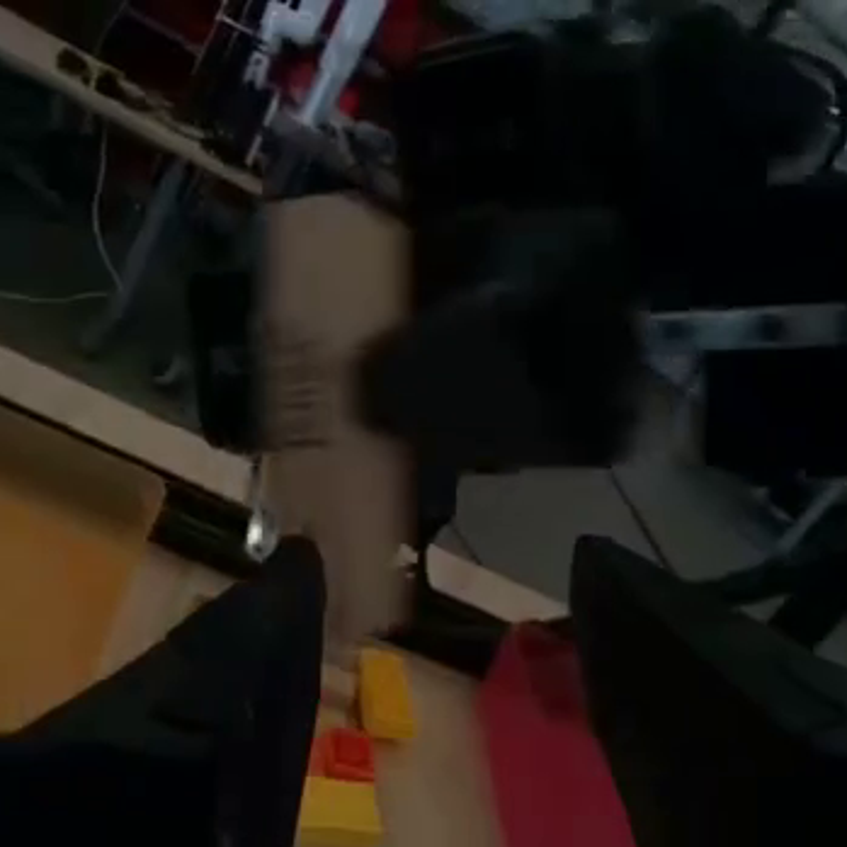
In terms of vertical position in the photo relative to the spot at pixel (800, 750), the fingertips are further up.
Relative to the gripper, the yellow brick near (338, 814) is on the left.
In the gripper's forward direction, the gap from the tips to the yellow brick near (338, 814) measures 9.7in.
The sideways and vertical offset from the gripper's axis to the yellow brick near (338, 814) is 1.4in to the left and 11.5in down.
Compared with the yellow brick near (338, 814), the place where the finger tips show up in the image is higher.
